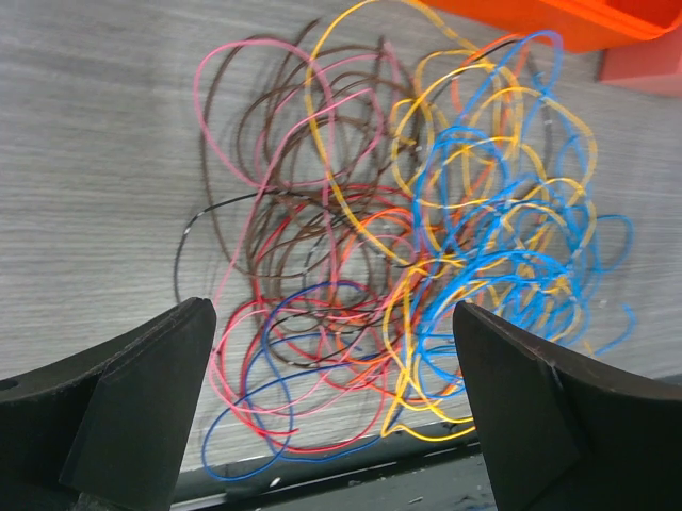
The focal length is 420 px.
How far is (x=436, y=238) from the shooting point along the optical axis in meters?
0.288

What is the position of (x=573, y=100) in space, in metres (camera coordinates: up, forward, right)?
(0.118, 0.311, 0.174)

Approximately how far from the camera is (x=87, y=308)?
0.701 feet

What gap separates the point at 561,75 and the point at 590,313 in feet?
0.710

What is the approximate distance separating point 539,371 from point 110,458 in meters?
0.088

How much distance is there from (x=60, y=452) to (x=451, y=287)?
0.847 feet

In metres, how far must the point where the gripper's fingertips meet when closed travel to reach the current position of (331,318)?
0.115

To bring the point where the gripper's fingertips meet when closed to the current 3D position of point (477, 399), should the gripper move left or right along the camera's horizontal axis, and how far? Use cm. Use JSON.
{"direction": "right", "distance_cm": 4.3}

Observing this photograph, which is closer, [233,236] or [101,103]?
[101,103]

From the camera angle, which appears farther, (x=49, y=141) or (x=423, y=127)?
(x=423, y=127)

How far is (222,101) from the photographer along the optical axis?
0.214 m

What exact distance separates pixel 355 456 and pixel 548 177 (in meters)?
0.264

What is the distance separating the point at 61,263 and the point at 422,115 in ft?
0.713

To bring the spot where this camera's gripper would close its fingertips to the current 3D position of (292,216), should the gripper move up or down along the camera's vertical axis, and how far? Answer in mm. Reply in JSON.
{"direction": "up", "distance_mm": 42}

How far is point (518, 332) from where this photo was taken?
10.6 centimetres

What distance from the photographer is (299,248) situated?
0.251m

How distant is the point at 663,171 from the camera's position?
377 mm

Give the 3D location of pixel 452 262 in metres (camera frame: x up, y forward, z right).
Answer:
(-0.003, 0.288, 0.076)

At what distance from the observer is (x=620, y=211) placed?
1.202 ft

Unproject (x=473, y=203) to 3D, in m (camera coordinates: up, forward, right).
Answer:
(0.038, 0.294, 0.093)

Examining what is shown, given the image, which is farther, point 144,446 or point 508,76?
point 508,76

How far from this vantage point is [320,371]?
0.890 ft

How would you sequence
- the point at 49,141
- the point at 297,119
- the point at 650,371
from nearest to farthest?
1. the point at 49,141
2. the point at 297,119
3. the point at 650,371

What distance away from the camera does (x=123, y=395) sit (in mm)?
86

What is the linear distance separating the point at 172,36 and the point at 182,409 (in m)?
0.173

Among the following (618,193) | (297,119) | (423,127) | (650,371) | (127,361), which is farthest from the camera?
(650,371)

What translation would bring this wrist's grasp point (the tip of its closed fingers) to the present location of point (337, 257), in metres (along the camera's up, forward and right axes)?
(0.019, 0.111, 0.000)
